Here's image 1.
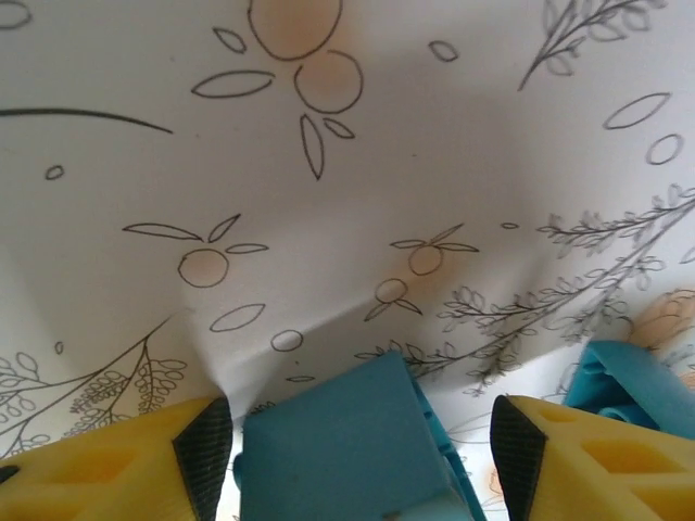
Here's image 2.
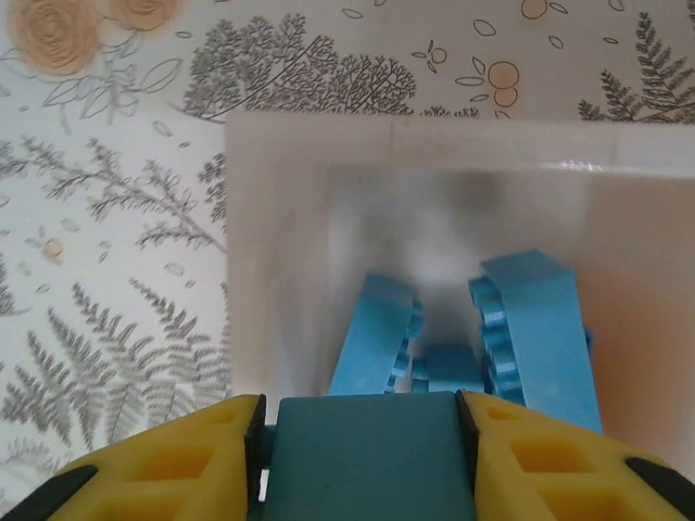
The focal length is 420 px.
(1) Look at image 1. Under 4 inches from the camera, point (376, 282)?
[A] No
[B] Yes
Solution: B
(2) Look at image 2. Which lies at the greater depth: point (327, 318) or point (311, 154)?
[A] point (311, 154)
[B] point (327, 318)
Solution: B
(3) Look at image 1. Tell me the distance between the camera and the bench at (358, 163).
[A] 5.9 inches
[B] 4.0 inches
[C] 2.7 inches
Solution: C
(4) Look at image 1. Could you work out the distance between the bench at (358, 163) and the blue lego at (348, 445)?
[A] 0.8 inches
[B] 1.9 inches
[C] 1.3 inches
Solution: B
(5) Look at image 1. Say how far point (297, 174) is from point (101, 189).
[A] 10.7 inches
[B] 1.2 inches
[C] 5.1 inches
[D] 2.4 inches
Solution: B
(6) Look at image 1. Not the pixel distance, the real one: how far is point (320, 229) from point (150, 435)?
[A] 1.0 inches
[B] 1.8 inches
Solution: B
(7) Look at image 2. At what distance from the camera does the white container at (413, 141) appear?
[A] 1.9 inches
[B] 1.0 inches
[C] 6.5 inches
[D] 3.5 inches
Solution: D
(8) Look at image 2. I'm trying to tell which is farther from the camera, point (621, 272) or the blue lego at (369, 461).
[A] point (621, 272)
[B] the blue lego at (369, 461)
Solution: A
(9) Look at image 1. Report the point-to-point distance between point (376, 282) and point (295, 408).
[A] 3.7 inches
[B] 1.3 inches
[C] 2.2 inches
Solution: B
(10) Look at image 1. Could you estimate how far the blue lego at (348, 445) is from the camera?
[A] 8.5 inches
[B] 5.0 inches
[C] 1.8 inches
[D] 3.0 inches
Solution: D
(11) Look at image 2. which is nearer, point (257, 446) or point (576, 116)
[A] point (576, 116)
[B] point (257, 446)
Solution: B
